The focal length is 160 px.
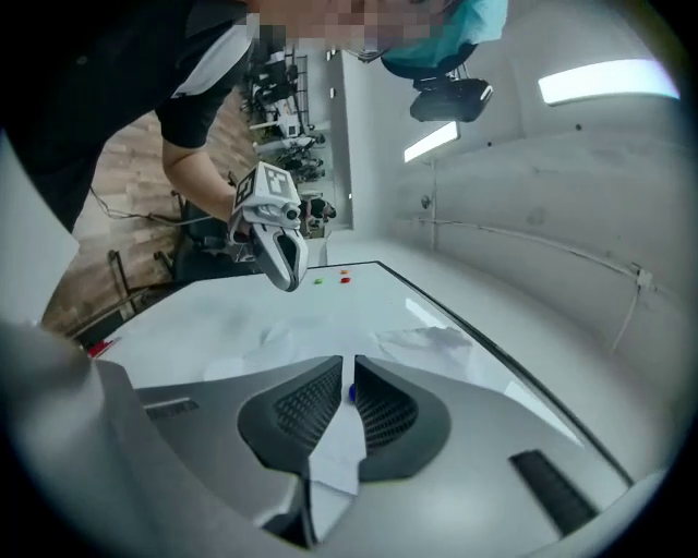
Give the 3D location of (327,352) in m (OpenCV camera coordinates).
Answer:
(-0.028, 0.102, 0.215)

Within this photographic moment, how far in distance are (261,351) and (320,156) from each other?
16.400 ft

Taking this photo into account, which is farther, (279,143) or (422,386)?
(279,143)

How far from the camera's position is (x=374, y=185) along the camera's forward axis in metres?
3.71

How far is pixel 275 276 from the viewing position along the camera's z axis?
0.695 feet

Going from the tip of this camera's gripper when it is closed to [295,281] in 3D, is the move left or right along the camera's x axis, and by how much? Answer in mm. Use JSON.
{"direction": "left", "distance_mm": 65}

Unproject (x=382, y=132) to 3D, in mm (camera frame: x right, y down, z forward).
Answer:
(837, -3577, 3234)

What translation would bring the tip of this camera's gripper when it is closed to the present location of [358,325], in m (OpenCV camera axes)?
(0.024, 0.027, 0.169)

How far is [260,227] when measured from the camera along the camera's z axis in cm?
21.7

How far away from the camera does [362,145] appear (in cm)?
338.3

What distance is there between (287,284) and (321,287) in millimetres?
257

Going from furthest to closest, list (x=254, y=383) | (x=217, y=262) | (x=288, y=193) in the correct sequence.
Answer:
1. (x=217, y=262)
2. (x=288, y=193)
3. (x=254, y=383)

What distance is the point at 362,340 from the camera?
0.771ft

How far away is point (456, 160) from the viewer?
69.51 inches

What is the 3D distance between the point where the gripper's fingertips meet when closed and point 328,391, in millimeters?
24

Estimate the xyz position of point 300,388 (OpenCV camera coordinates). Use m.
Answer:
(-0.022, 0.052, 0.068)

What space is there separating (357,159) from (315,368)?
4.50 meters

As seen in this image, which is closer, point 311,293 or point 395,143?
point 311,293

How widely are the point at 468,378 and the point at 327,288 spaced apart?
14.63 inches

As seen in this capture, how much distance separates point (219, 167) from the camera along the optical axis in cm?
165.2

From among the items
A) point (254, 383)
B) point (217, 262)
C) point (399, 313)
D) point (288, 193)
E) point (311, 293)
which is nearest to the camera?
point (254, 383)

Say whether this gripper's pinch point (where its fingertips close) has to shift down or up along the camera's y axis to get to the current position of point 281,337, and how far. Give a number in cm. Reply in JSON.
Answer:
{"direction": "down", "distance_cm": 3.9}

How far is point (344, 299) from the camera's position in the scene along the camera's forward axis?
37.6 centimetres

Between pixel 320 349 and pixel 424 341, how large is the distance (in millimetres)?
148

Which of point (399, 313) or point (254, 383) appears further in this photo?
point (399, 313)

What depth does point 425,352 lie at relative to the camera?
19.4cm

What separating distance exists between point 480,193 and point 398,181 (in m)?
2.28
